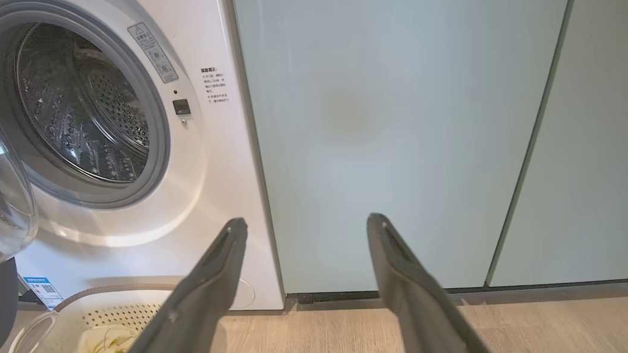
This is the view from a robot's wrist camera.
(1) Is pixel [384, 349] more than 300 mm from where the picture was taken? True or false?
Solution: true
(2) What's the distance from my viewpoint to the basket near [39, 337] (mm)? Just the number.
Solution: 482
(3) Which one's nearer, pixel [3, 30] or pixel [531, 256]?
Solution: pixel [3, 30]
